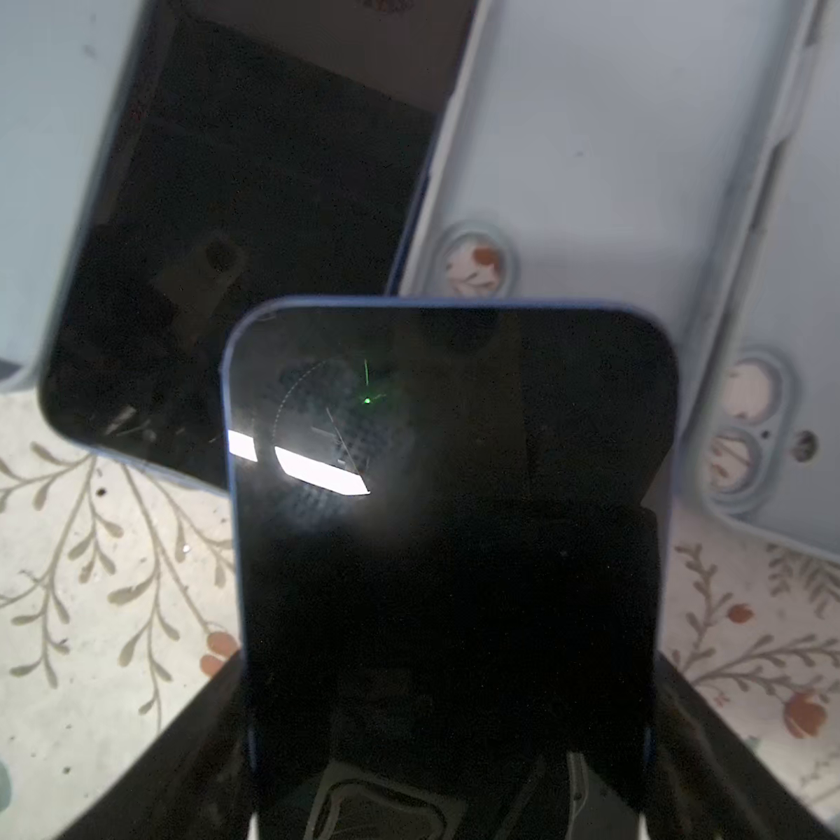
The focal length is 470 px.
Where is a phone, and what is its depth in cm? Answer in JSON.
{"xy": [447, 444], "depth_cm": 7.3}
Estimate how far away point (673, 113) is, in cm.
12.1
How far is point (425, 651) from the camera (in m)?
0.076
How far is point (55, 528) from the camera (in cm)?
12.4
